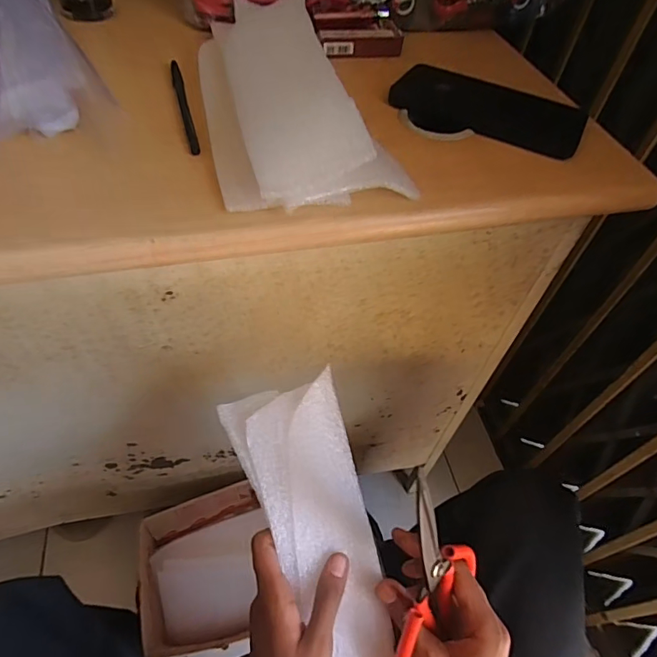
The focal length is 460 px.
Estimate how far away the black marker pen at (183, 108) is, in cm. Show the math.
Edges: (172, 60), (196, 156)
Actual span parallel to the image plane ≈ 8.3 cm
Apparent span = √((196 − 172)² + (156 − 60)²) = 99 px
Distance from the camera = focal length × actual span ÷ apparent span = 460 × 8.3 ÷ 99 = 38.6 cm
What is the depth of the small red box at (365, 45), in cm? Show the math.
Edges: (320, 43), (403, 42)
Actual span parallel to the image plane ≈ 8.3 cm
Apparent span = √((403 − 320)² + (43 − 42)²) = 83 px
Distance from the camera = focal length × actual span ÷ apparent span = 460 × 8.3 ÷ 83 = 46.0 cm
